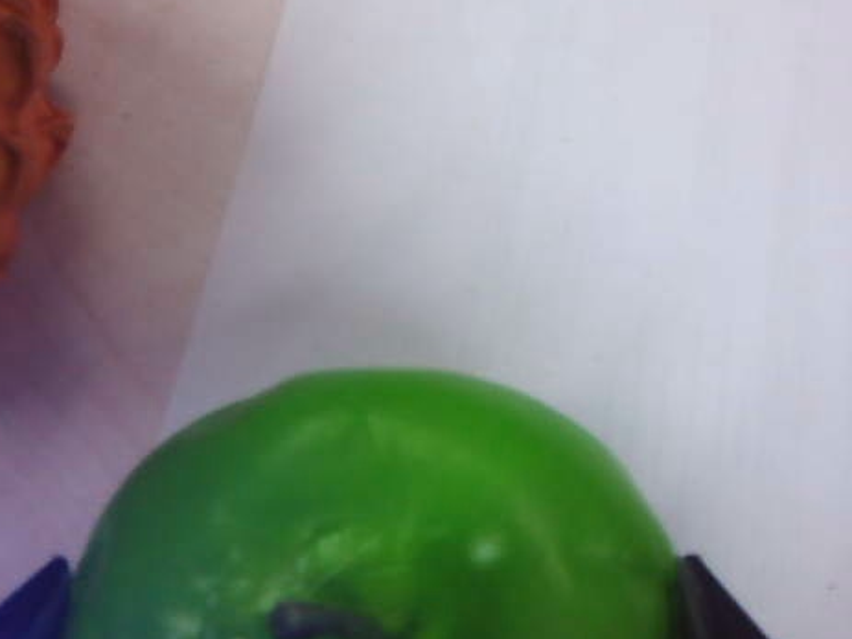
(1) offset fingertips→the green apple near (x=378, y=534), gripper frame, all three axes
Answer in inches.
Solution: Travel 0.1 in to the right, 0.5 in up and 0.2 in back.
